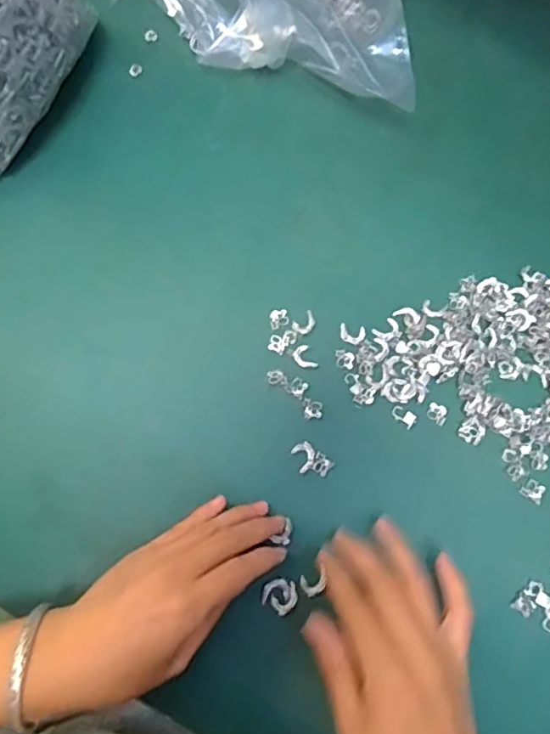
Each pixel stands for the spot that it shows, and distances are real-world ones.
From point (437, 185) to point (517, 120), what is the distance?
95 mm

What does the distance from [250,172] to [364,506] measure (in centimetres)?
27.2

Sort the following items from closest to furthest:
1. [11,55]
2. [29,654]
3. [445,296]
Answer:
1. [29,654]
2. [11,55]
3. [445,296]

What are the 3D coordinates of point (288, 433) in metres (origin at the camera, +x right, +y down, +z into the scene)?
(0.009, 0.046, 0.394)

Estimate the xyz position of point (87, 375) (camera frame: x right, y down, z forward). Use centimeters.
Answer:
(-13.3, 0.5, 39.8)

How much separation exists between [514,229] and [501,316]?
78mm

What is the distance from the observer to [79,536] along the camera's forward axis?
1.224 feet

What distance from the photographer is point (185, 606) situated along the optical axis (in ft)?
0.985

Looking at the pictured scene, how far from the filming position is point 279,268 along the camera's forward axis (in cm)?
42.3

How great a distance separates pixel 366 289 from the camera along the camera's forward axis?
0.421 m

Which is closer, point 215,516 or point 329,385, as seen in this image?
point 215,516

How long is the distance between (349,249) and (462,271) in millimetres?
88

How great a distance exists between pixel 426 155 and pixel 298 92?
0.121m

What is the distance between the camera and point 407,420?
1.300 feet

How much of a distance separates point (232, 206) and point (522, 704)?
0.392 meters

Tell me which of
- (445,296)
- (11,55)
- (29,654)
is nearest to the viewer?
(29,654)

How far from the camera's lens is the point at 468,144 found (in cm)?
45.6

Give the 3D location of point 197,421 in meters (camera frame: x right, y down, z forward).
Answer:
(-0.055, 0.038, 0.397)

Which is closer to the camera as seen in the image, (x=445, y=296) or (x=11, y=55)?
(x=11, y=55)

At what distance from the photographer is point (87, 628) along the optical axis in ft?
0.979

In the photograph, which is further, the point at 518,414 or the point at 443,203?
the point at 443,203

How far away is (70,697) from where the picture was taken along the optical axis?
288 mm

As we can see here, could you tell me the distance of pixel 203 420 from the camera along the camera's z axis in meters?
0.397
